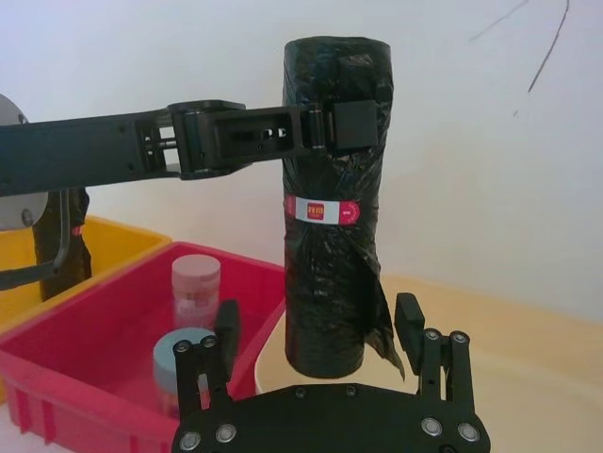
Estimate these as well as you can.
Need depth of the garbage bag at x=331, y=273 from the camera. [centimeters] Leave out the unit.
16.5
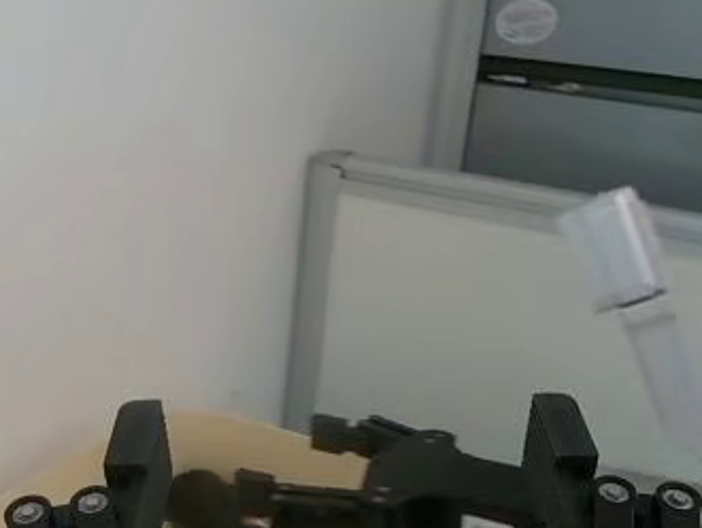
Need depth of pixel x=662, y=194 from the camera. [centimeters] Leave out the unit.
101.6
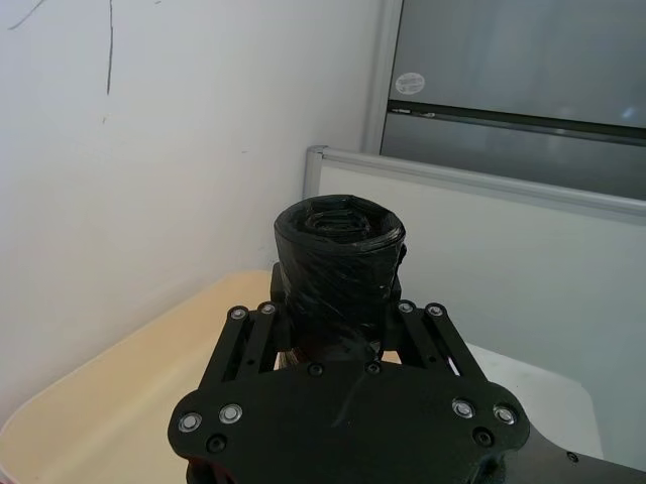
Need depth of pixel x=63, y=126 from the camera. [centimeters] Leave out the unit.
35.3
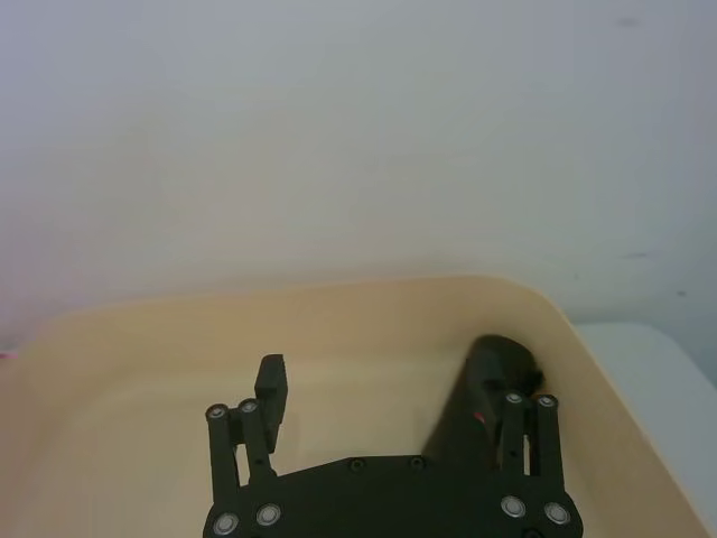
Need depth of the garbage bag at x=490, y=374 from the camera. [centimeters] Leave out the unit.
15.8
